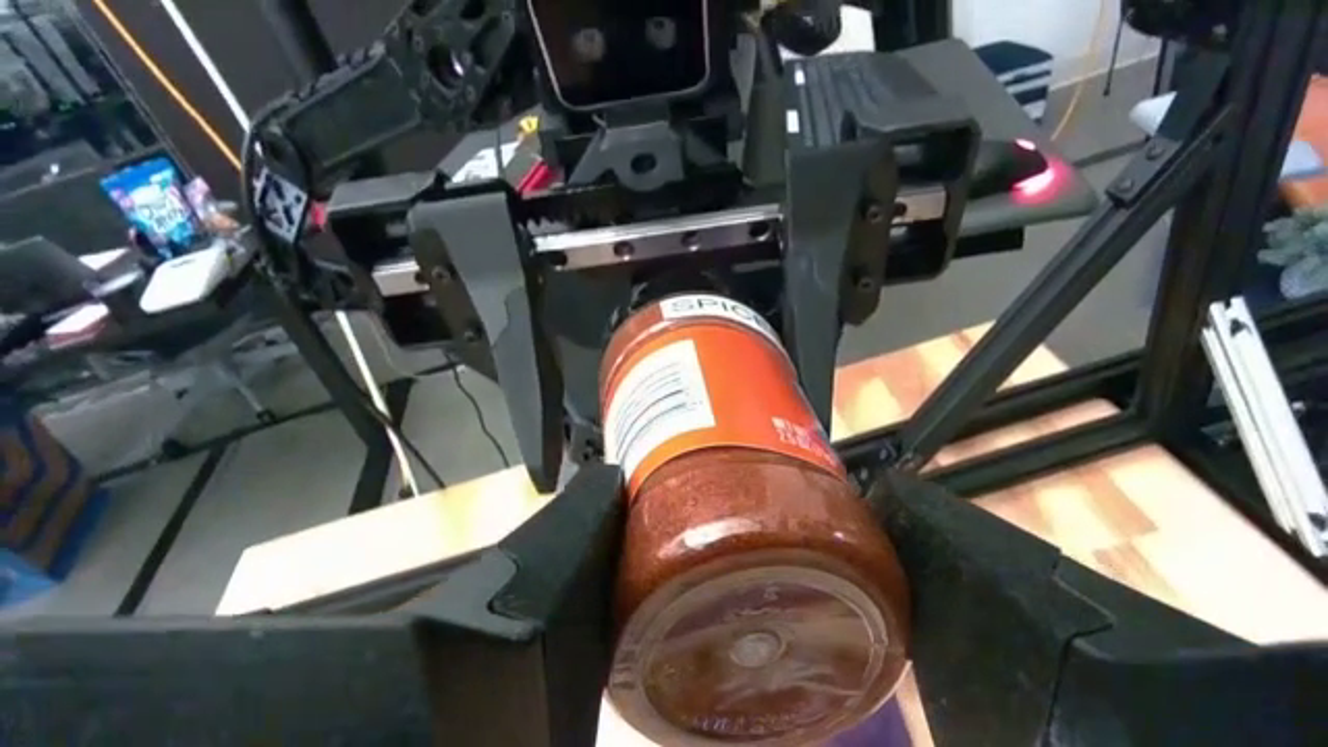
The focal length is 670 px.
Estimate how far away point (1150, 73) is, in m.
2.915
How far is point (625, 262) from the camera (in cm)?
20.1
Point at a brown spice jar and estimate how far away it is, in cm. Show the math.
Pixel: (762, 588)
Edge pixels: (617, 594), (907, 594)
Size in the image = 907 - 617 = 290 px
True size ≈ 3.6 cm
Depth = focal length · true size / size in the image = 670 · 3.6 / 290 = 8.3 cm
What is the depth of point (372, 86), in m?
0.332
